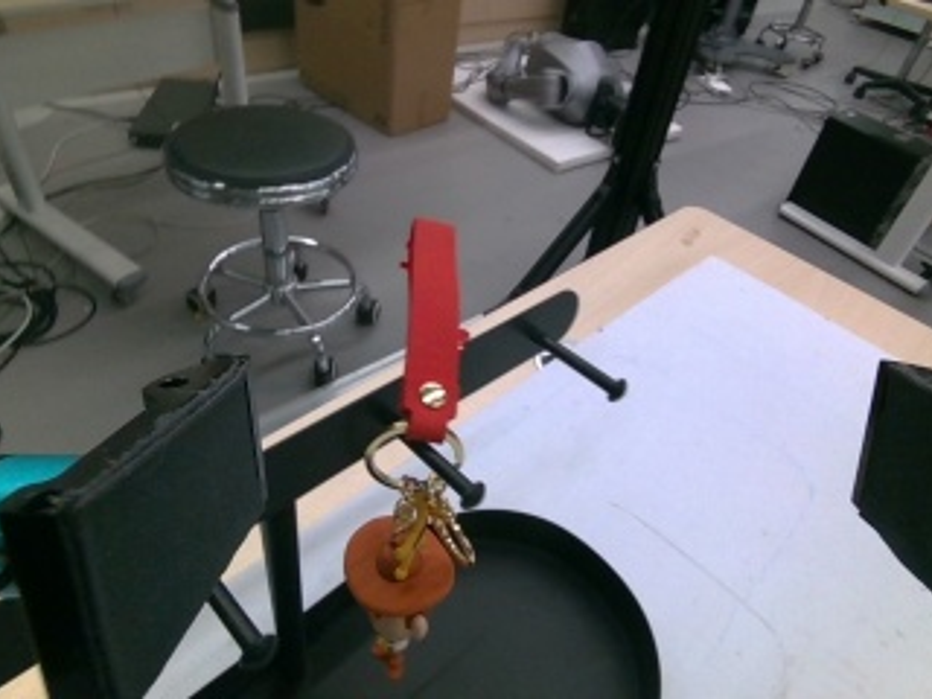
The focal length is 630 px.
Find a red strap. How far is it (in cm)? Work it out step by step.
Location: (438, 336)
Edges: (410, 330), (462, 331)
Span in pixels = sqrt((462 - 410)^2 + (331 - 330)^2) = 52 px
Physical span ≈ 1.6 cm
Depth = focal length * physical span / span in pixels = 630 * 1.6 / 52 = 19.4 cm
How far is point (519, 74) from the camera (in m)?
2.304
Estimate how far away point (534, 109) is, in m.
2.388
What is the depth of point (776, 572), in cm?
38.5
